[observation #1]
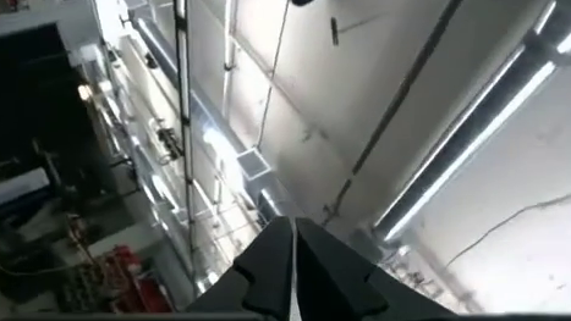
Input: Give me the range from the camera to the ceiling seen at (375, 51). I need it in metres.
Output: 1.64 metres.
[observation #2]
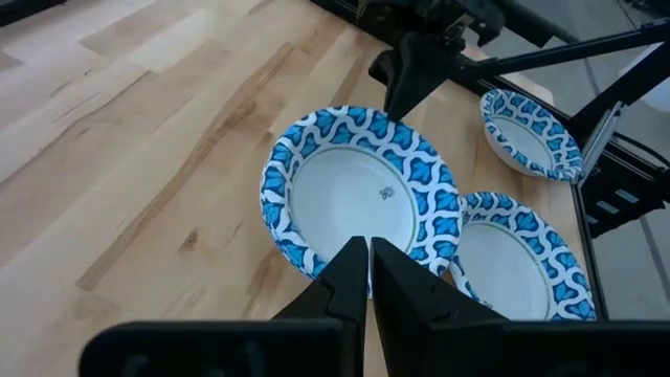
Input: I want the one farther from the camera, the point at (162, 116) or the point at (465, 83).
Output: The point at (465, 83).
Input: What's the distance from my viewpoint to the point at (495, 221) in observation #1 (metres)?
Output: 1.50 metres.
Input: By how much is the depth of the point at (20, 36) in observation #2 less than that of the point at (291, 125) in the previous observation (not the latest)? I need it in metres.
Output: 1.95 metres.
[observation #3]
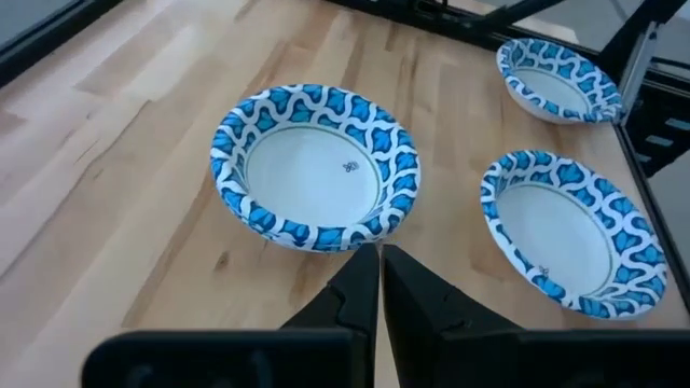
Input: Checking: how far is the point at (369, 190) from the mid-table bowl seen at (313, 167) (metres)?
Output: 0.06 metres.
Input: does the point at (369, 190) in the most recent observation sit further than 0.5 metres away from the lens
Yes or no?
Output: No.
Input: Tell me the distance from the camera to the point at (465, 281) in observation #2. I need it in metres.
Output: 0.31 metres.
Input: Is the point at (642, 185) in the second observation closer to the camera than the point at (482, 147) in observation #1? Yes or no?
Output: Yes.
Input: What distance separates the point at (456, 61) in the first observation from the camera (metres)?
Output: 1.39 metres.
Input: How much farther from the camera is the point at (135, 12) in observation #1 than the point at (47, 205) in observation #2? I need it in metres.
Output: 2.74 metres.
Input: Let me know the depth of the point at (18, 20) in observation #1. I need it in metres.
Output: 2.84 metres.
